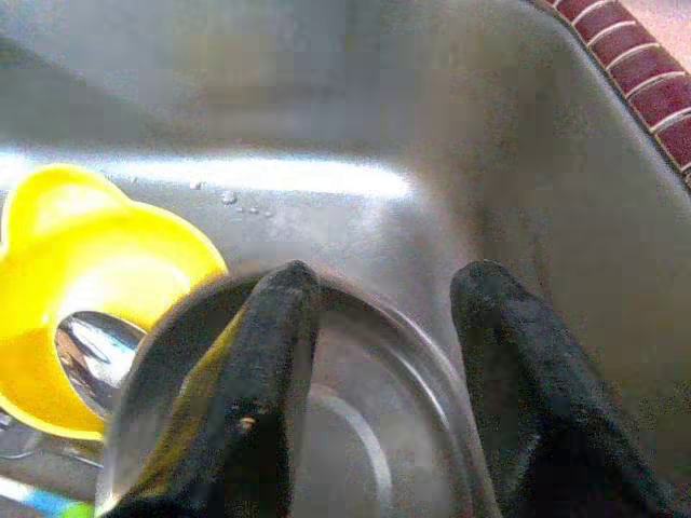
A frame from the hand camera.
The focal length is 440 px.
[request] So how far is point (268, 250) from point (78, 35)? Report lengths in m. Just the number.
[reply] 0.172
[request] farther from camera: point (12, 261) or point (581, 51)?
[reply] point (12, 261)
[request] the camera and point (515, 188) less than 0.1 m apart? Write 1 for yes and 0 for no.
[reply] 0
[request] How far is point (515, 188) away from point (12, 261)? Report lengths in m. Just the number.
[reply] 0.255
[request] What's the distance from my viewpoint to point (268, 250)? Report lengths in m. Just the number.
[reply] 0.305
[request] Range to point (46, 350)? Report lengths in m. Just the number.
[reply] 0.218
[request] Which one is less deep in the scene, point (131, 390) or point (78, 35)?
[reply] point (131, 390)
